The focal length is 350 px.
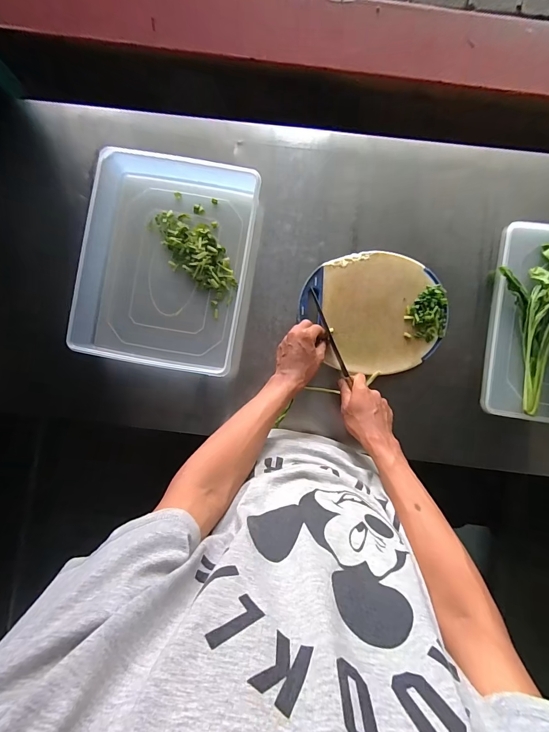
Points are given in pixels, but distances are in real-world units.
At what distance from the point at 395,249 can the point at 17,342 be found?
106.4cm

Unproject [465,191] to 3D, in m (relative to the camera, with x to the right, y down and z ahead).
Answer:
(0.355, -0.324, 0.640)

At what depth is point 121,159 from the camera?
61.6cm

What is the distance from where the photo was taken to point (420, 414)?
70.4 centimetres

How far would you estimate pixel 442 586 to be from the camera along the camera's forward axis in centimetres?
36.4

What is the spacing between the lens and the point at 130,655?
205 mm

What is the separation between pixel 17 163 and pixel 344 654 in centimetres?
105.1

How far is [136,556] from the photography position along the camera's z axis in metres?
0.265

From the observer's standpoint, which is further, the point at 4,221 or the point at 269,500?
the point at 4,221

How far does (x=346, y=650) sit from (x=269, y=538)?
11.8 centimetres

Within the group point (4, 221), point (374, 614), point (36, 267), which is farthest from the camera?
point (36, 267)

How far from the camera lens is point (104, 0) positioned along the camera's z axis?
0.680m

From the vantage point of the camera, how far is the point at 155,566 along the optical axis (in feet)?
0.848

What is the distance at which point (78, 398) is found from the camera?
4.121 ft

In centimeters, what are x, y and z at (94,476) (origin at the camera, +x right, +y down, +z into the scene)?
(-72.3, 44.5, 138.4)

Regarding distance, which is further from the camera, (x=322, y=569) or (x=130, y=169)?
(x=130, y=169)

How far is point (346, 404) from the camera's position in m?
0.569

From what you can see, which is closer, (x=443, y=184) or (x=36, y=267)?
(x=443, y=184)

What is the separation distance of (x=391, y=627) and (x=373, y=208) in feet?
2.110

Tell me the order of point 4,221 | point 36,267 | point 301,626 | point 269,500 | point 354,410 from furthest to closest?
point 36,267 → point 4,221 → point 354,410 → point 269,500 → point 301,626

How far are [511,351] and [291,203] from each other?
0.494 metres

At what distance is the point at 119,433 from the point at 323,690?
1.438 meters

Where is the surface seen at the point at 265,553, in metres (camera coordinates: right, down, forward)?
(-0.008, 0.169, 0.310)
